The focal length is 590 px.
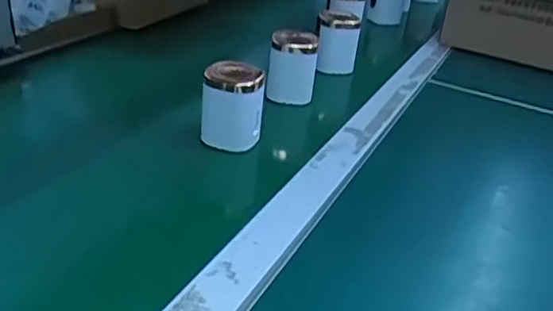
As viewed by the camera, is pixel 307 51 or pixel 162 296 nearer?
pixel 307 51

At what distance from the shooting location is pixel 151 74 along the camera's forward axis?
0.890 metres

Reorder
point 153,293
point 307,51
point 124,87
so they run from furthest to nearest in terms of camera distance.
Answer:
point 124,87, point 153,293, point 307,51

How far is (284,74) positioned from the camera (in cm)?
68.7

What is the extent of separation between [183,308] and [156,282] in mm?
402

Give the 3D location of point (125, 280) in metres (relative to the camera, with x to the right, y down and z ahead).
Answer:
(-0.198, 0.163, 0.772)

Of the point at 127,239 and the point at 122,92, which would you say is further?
the point at 122,92

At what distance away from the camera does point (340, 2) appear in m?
0.927

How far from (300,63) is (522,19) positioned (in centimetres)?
44.6

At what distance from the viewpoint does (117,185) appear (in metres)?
0.732

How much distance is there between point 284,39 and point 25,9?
355 millimetres

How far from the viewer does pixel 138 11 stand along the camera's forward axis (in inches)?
33.08

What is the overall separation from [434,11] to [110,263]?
93.9 centimetres

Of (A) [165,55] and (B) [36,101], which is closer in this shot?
(B) [36,101]

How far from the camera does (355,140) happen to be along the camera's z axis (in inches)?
24.44

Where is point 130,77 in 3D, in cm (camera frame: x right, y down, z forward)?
(-21.8, -11.7, 88.3)

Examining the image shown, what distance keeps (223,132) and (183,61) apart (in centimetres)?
35.2

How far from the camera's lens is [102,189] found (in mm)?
742

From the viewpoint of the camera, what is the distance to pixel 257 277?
418mm

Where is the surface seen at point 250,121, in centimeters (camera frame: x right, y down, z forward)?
(-2.5, -3.3, 57.6)

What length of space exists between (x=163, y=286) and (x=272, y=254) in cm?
36.7

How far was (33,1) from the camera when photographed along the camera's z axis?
779mm

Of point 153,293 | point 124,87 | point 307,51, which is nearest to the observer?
point 307,51
